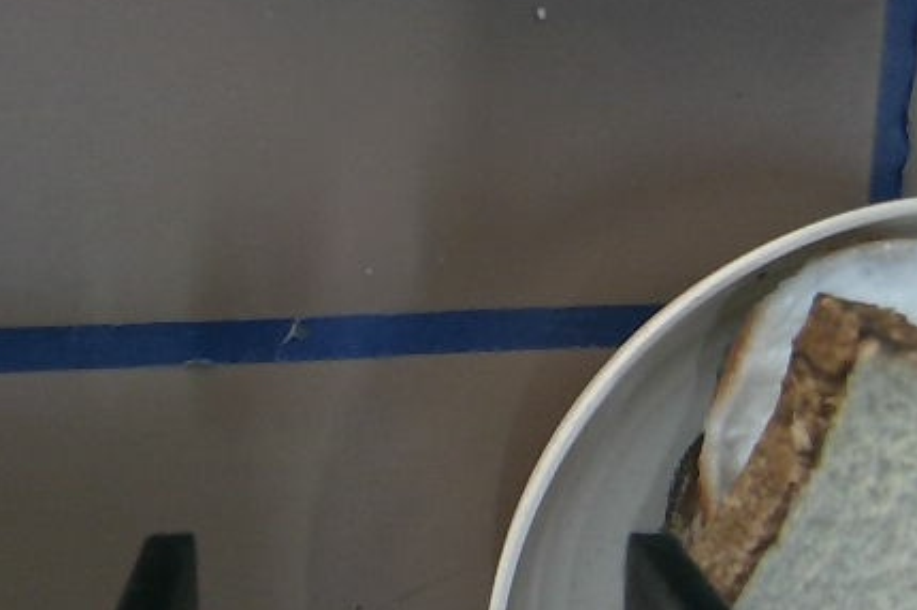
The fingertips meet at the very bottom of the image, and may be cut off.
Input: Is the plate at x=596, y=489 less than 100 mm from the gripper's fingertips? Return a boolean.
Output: true
